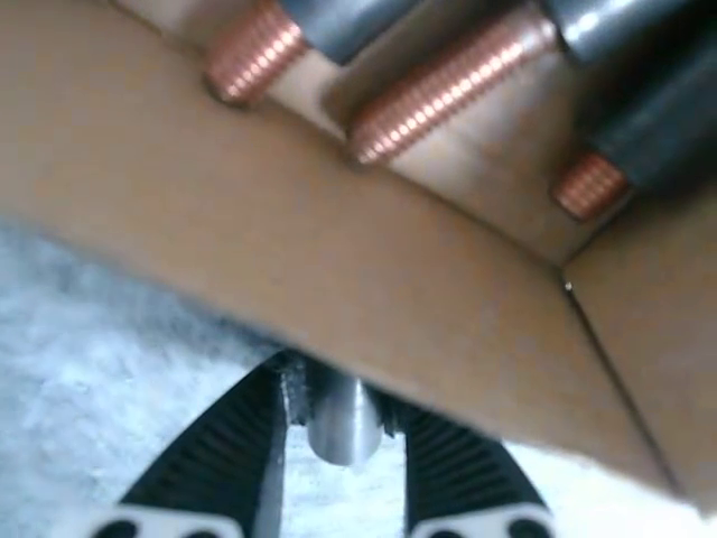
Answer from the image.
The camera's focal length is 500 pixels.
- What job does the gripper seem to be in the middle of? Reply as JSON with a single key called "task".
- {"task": "handling a metal cylindrical part beside a cardboard box of similar-shaped parts"}
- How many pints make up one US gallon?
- Eight pints
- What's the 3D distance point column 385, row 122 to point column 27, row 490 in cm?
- 15.4 centimetres
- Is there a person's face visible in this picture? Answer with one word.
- No
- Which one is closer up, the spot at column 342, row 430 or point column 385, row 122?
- point column 385, row 122
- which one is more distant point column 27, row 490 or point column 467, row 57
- point column 27, row 490
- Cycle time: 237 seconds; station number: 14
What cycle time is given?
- 237 seconds
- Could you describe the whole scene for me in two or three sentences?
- A gripper with two black ribbed fingers is at the edge of a brown cardboard box, with a silvery metal cylinder between its fingertips. Inside the box are dark cylindrical parts with ridged, copper-coloured ends. A mottled pale grey surface shows outside the box.
